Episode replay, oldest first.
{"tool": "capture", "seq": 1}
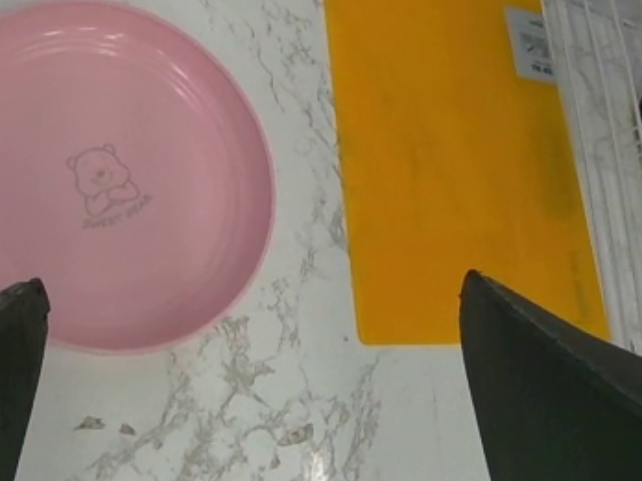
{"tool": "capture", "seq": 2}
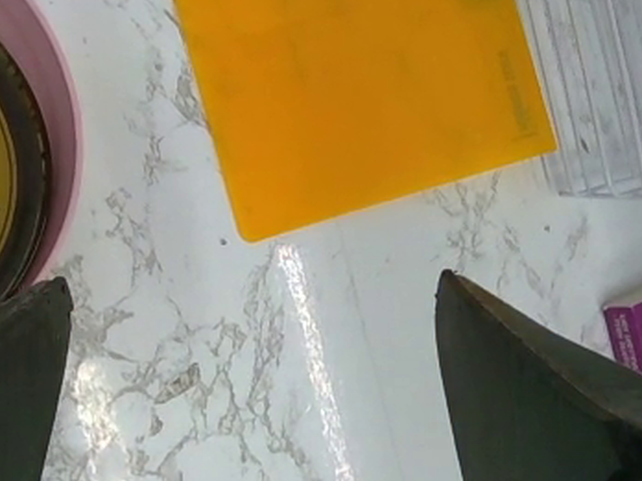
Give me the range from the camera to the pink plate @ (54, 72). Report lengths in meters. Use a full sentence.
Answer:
From where the picture was taken, the pink plate @ (54, 72) is about 0.288 m away.
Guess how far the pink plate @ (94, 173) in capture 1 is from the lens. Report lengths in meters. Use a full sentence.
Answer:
The camera sees the pink plate @ (94, 173) in capture 1 at a depth of 0.394 m.
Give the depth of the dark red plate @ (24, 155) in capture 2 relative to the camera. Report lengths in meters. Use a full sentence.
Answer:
Seen from the camera, the dark red plate @ (24, 155) in capture 2 lies at a depth of 0.280 m.
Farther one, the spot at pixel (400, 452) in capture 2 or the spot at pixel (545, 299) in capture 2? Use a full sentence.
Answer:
Checking the spot at pixel (400, 452) in capture 2 against the spot at pixel (545, 299) in capture 2, the farther from the camera turns out to be the spot at pixel (545, 299) in capture 2.
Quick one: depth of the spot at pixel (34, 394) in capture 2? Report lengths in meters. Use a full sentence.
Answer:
From the lens, the spot at pixel (34, 394) in capture 2 is about 0.122 m away.
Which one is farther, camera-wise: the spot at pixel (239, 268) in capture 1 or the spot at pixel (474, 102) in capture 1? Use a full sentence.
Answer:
Ranking the spot at pixel (239, 268) in capture 1 and the spot at pixel (474, 102) in capture 1 by depth, the farther comes out as the spot at pixel (474, 102) in capture 1.
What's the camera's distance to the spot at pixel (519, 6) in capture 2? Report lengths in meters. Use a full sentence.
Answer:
From where the picture was taken, the spot at pixel (519, 6) in capture 2 is about 0.485 m away.
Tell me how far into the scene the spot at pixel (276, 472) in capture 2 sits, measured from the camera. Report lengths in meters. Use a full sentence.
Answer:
The photo places the spot at pixel (276, 472) in capture 2 at a depth of 0.360 m.
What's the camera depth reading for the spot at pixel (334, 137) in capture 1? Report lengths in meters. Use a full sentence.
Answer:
The depth of the spot at pixel (334, 137) in capture 1 is 0.508 m.
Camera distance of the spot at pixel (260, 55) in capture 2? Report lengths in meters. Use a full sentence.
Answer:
From where the picture was taken, the spot at pixel (260, 55) in capture 2 is about 0.377 m away.
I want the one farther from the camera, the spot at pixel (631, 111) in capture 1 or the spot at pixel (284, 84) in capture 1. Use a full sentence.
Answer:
Between the spot at pixel (631, 111) in capture 1 and the spot at pixel (284, 84) in capture 1, the greater distance from the camera belongs to the spot at pixel (631, 111) in capture 1.
